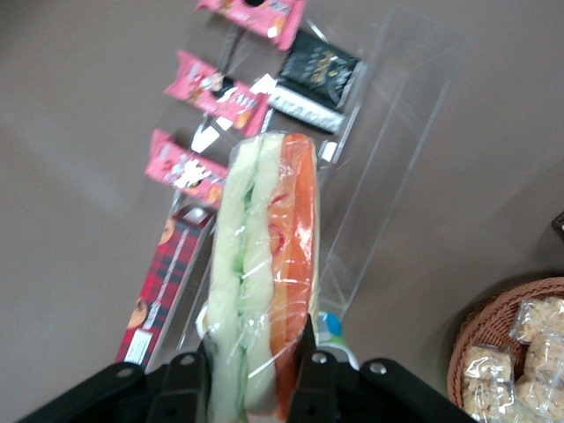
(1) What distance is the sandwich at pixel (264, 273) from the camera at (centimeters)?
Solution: 13.1
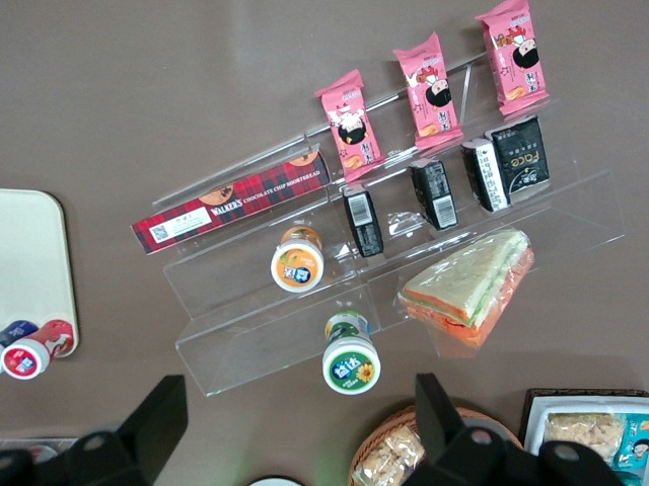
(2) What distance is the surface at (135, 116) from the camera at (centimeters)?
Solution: 53.3
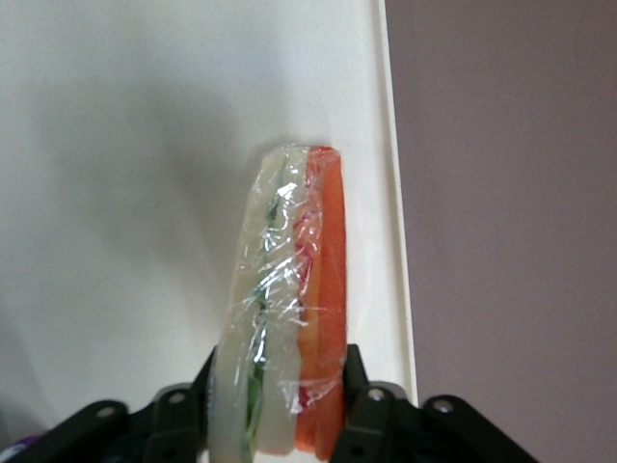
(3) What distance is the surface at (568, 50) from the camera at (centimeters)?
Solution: 20.8
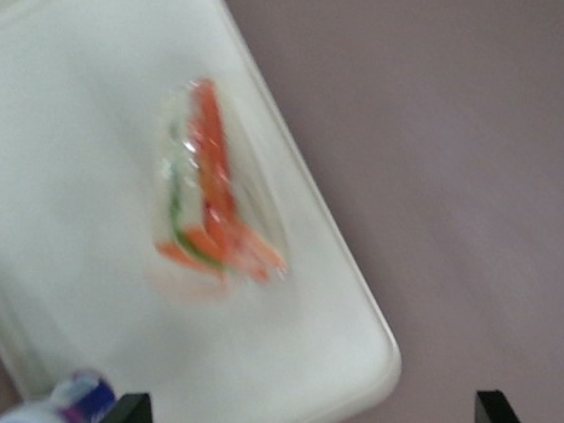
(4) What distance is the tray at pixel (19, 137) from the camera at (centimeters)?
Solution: 42.7
